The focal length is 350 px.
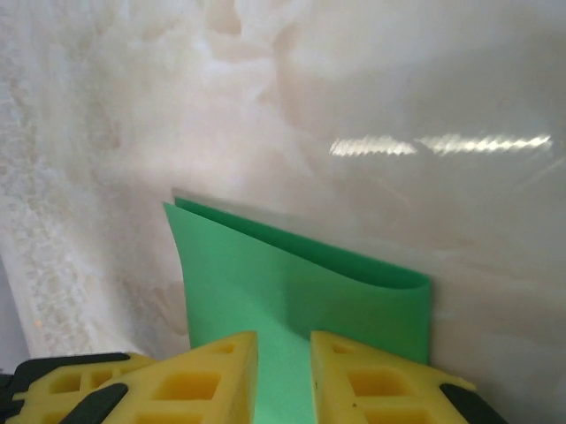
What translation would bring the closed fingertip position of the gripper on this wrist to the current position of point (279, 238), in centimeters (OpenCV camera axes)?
(-0.2, -2.9, 0.0)

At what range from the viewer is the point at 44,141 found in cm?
21.9

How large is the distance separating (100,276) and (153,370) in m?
0.161

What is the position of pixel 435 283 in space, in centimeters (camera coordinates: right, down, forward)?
(3.0, 1.3, 6.7)

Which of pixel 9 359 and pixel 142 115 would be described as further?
pixel 9 359

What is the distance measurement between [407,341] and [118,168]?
136 mm

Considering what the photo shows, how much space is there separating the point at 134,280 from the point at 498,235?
0.160m

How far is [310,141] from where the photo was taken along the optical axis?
0.079 m

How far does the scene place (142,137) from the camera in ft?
0.431

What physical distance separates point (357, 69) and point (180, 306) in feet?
0.377

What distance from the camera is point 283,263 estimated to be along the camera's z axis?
9.3cm

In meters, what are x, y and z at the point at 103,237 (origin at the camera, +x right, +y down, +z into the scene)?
(-0.097, 0.012, 0.187)

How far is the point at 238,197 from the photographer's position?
0.332 feet

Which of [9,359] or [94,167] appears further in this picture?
[9,359]

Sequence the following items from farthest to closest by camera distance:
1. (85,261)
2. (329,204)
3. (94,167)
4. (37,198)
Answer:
(37,198) > (85,261) > (94,167) > (329,204)

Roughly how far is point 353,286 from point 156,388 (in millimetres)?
45

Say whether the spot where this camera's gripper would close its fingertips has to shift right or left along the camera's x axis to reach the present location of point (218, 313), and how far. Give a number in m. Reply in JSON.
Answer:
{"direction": "left", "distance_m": 0.023}

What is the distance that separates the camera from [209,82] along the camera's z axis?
98 millimetres

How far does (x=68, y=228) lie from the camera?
0.228 metres

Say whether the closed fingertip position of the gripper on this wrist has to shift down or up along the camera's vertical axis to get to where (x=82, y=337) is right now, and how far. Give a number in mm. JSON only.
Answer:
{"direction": "down", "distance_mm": 62}

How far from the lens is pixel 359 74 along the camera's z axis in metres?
0.068

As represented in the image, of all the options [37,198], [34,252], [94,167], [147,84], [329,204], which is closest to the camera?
[329,204]

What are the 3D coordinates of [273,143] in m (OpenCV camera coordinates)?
(-0.002, -0.018, 0.087)

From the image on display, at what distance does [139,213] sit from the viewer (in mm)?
149

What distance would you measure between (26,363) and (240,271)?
0.100 metres

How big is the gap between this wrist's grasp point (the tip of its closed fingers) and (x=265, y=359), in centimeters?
2.1

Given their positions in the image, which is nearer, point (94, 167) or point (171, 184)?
point (171, 184)
